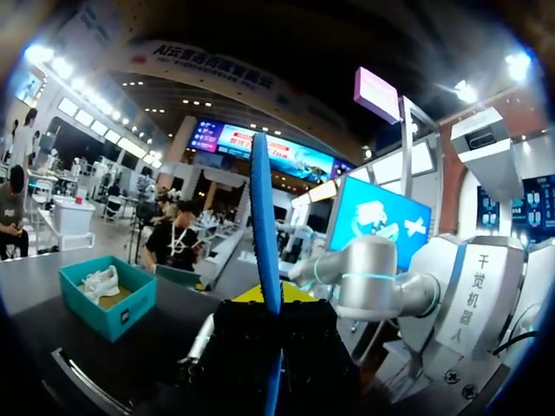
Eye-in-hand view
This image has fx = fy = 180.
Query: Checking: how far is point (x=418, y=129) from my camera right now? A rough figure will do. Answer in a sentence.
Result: Point (x=418, y=129) is at a depth of 2.4 metres.
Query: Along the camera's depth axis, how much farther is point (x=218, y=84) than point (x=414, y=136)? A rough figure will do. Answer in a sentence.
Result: The distance from the camera to point (x=218, y=84) minus the distance to point (x=414, y=136) comes out to 1.8 metres.
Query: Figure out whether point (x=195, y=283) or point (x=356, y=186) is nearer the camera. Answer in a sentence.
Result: Out of point (x=356, y=186) and point (x=195, y=283), closest to the camera is point (x=195, y=283).
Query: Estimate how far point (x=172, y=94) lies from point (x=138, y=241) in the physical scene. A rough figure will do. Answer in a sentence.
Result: The distance separating point (x=138, y=241) and point (x=172, y=94) is roughly 5.4 metres.
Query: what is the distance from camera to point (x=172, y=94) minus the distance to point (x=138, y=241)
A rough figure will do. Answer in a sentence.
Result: The depth gap between point (x=138, y=241) and the farther point (x=172, y=94) is 2.4 metres.
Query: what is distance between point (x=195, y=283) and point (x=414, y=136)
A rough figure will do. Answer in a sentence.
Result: A string stretched from point (x=195, y=283) to point (x=414, y=136) would measure 4.0 metres.
